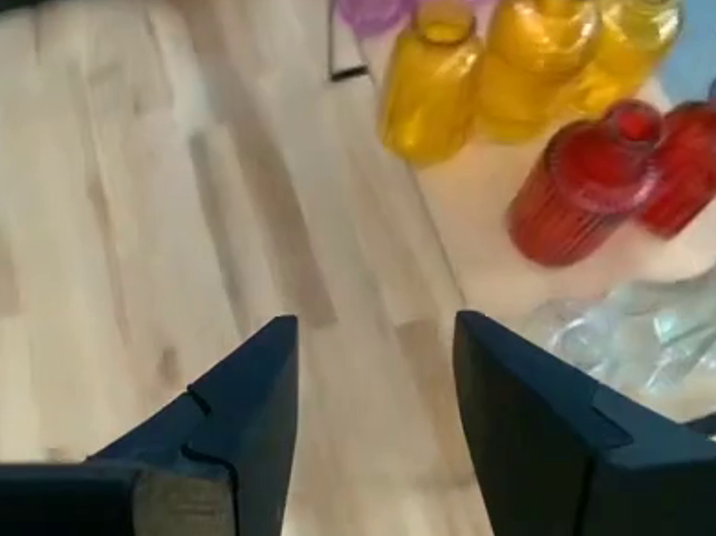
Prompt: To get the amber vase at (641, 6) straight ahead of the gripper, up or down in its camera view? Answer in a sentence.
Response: To aim directly at the amber vase at (641, 6), the end effector must shift, in its own camera frame, up.

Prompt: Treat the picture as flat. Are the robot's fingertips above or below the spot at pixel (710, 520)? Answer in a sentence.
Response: In the picture, the robot's fingertips are above the spot at pixel (710, 520).

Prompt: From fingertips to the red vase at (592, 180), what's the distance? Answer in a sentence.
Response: The separation between the fingertips and the red vase at (592, 180) measures 23.7 cm.

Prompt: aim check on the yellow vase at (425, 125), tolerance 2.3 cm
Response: No.

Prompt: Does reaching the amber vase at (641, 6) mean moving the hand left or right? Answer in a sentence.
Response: In the photo, the amber vase at (641, 6) is found to the right of the gripper.

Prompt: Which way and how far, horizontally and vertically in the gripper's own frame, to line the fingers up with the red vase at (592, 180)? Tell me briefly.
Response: The gripper should go 12.7 cm right and 2.3 cm down.

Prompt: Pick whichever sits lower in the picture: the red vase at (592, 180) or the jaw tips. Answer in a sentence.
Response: The jaw tips are lower in the picture.

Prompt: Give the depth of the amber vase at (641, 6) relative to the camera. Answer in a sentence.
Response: The camera is separated from the amber vase at (641, 6) by 34.7 cm.

